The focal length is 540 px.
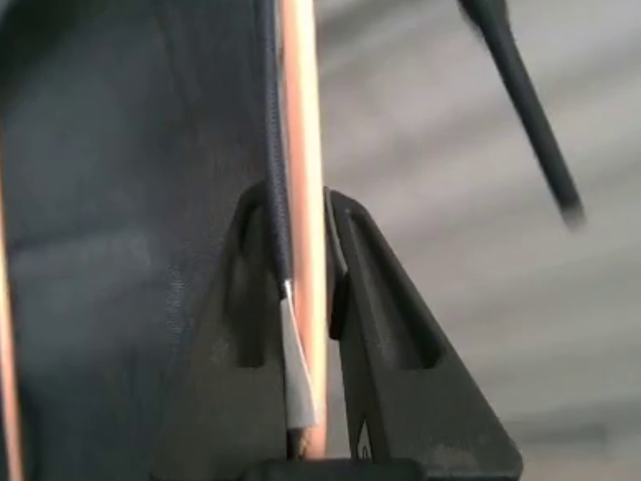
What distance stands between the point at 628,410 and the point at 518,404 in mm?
232

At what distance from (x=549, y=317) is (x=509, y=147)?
427 millimetres

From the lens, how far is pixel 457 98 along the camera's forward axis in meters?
1.054

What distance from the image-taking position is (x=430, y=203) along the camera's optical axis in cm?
118.3

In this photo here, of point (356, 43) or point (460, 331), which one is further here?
point (460, 331)

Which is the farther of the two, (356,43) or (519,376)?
(519,376)

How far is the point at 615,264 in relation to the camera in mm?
1169

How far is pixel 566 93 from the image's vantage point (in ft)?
3.313

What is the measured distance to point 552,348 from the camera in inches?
51.77

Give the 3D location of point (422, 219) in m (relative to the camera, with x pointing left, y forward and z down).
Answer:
(-0.223, 1.210, -0.047)

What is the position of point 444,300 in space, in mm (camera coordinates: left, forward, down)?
(-287, 1301, 140)

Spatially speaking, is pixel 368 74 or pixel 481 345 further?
pixel 481 345

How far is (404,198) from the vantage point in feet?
3.914

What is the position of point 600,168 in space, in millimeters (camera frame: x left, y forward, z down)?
(-528, 1067, -138)

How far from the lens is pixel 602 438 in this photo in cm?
128.6

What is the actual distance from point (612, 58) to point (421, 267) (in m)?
0.558

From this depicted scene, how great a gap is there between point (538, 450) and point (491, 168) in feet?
2.141

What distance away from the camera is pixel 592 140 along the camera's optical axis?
3.415 feet

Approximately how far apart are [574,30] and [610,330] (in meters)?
0.670

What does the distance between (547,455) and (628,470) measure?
158 millimetres

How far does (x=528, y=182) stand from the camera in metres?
1.108
